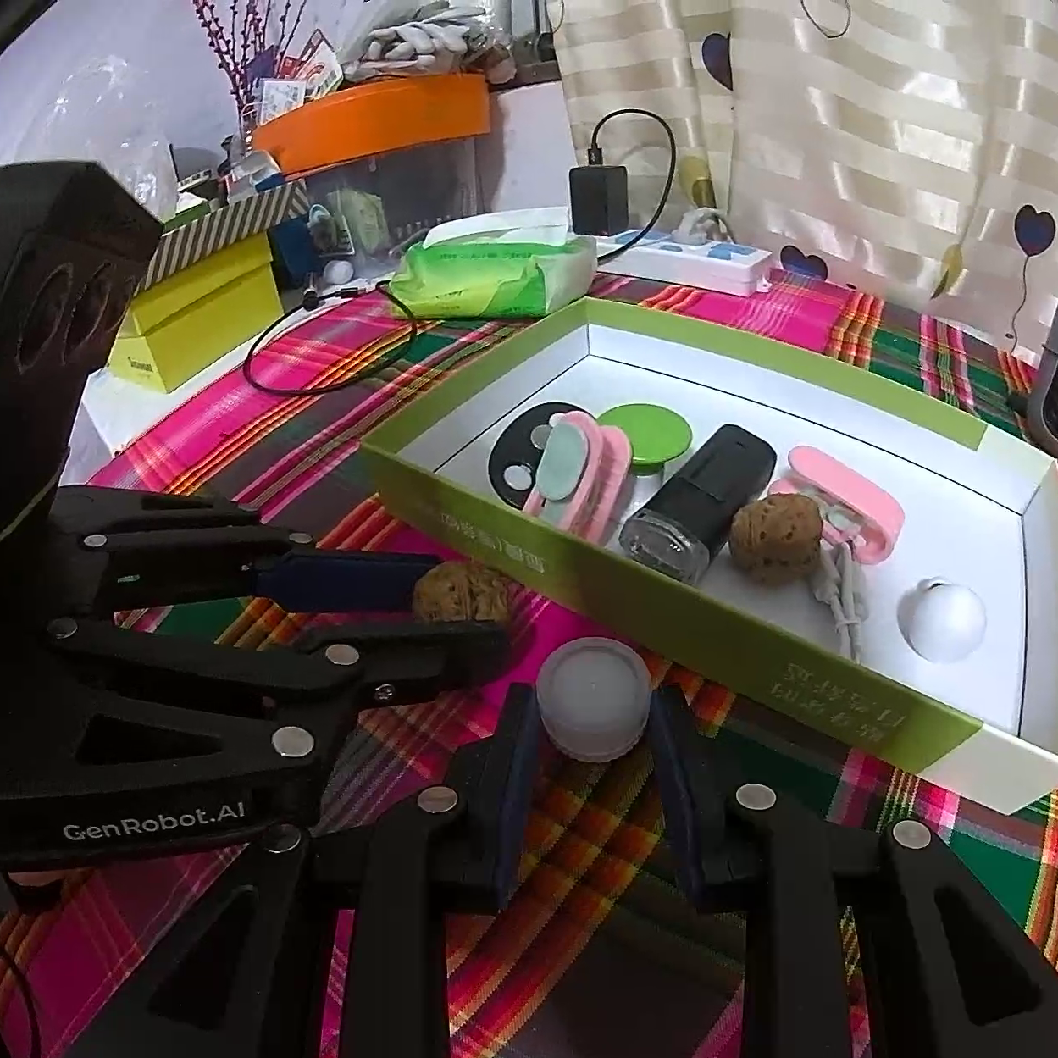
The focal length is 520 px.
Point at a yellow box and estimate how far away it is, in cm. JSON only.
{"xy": [203, 311], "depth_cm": 31.8}
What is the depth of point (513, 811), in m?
0.08
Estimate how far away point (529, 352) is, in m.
0.22
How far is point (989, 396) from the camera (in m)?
0.26
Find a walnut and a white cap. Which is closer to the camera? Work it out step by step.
Walnut: pixel (778, 533), depth ≈ 14.7 cm
White cap: pixel (594, 686), depth ≈ 12.0 cm
Comparison: 12.0 < 14.7
Answer: white cap
